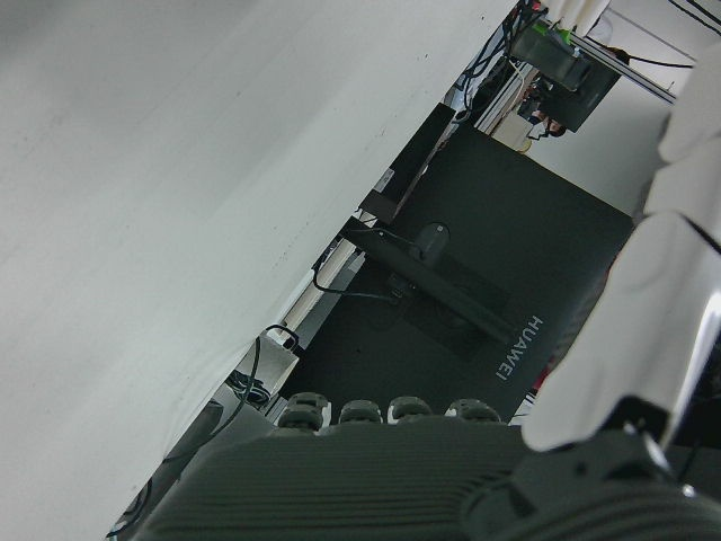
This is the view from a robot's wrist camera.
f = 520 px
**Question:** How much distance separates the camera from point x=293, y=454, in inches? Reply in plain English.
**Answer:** The estimated depth of point x=293, y=454 from the camera is 3.7 in.

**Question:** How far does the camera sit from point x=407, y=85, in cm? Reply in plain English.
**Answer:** Point x=407, y=85 sits 48.8 cm from the camera.

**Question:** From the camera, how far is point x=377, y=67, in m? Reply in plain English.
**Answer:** Point x=377, y=67 has a depth from the camera of 0.388 m.

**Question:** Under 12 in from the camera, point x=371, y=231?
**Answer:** no

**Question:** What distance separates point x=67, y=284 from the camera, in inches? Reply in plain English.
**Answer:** The depth of point x=67, y=284 is 8.6 in.

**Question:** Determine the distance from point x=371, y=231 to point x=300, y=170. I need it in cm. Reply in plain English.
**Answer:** The distance of point x=371, y=231 from point x=300, y=170 is about 35.1 cm.

